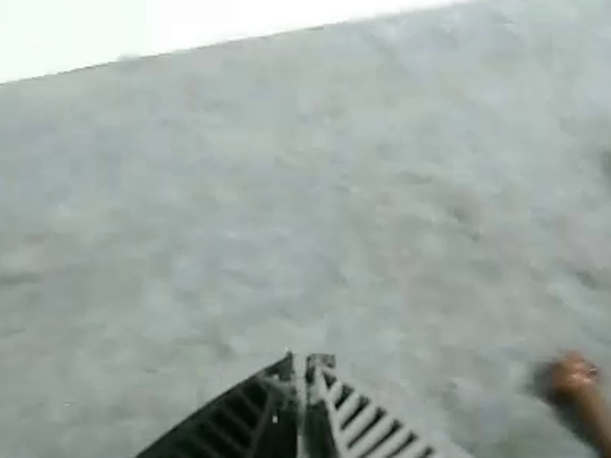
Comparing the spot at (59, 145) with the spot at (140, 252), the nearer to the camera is the spot at (140, 252).
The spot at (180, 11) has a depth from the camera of 44.0 cm.
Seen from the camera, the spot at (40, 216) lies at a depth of 34.9 cm.
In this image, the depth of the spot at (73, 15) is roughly 42.9 cm.
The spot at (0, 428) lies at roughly 26.3 cm from the camera.
